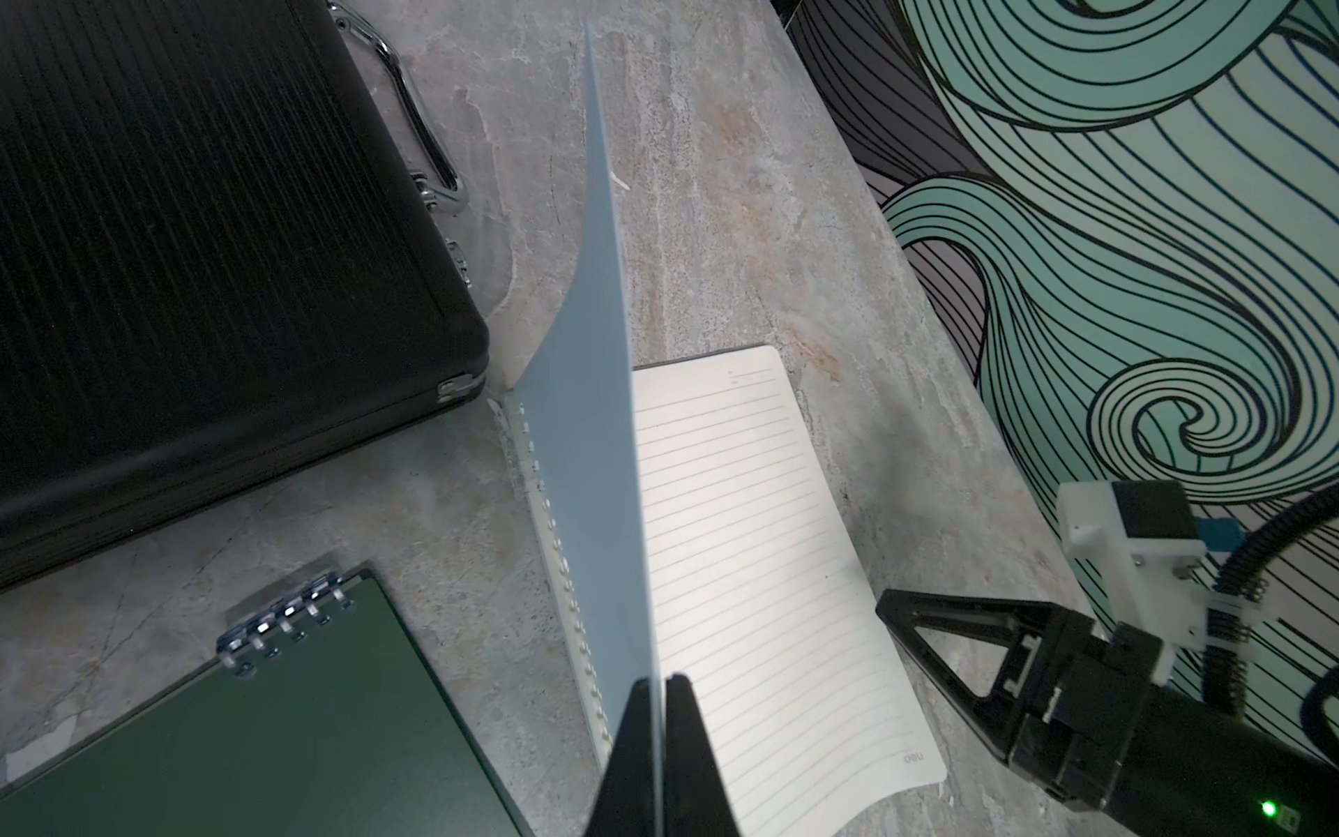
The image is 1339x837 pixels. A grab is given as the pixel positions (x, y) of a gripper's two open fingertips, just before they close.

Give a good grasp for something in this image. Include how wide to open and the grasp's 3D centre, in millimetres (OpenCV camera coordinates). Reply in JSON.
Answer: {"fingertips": [[176, 690], [385, 561]], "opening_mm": 76, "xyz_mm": [-151, 73, 191]}

